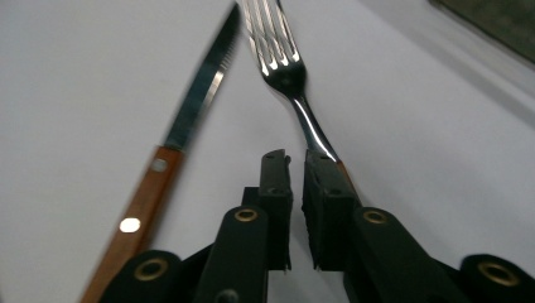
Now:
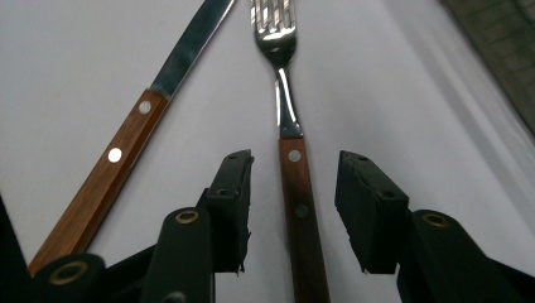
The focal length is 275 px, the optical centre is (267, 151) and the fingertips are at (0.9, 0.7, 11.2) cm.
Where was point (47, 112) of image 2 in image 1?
[52, 195]
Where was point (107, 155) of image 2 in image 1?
[120, 228]
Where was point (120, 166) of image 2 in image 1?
[140, 232]
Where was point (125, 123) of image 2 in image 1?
[139, 187]
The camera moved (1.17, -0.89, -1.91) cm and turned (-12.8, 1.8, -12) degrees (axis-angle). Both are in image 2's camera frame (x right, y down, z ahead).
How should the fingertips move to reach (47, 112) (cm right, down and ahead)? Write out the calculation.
Match in image 1: (52, 195)
Lens distortion: small
Corrected for the turn = (52, 195) rotated by (12.8, -1.8, 12) degrees = (38, 86)
Parallax in y = 86 − 112 = -26 px
Pixels from centre = 86 − 151 = -65 px
Depth = (focal length × move down − pixels from centre × move ahead) / parallax = (275 × (-0.89) − (-65) × (-1.91)) / (-26) = (-244.75 − 124.15) / (-26) = -368.9 / (-26) = 14.2 cm
Right of the camera = (x − centre x) × depth / focal length = (47 − 267) × 14.2 / 275 = -11.4 cm
Down from the camera = (y − centre y) × depth / focal length = (112 − 151) × 14.2 / 275 = -2.0 cm
From the fingertips = (right, down, depth) − fingertips = (-11.4, -2.0, 14.2) − (0.9, 0.7, 11.2) = (-12.3, -2.7, 3.0) cm
Between the fingers? no
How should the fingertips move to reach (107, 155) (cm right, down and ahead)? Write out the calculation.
Match in image 1: (120, 228)
Lens distortion: small
Corrected for the turn = (120, 228) rotated by (12.8, -1.8, 12) degrees = (106, 133)
Parallax in y = 133 − 155 = -22 px
Pixels from centre = 133 − 151 = -18 px
Depth = (focal length × move down − pixels from centre × move ahead) / parallax = (275 × (-0.89) − (-18) × (-1.91)) / (-22) = (-244.75 − 34.38) / (-22) = -279.13 / (-22) = 12.7 cm
Right of the camera = (x − centre x) × depth / focal length = (107 − 267) × 12.7 / 275 = -7.4 cm
Down from the camera = (y − centre y) × depth / focal length = (155 − 151) × 12.7 / 275 = 0.2 cm
From the fingertips = (right, down, depth) − fingertips = (-7.4, 0.2, 12.7) − (0.9, 0.7, 11.2) = (-8.3, -0.5, 1.5) cm
Between the fingers? no
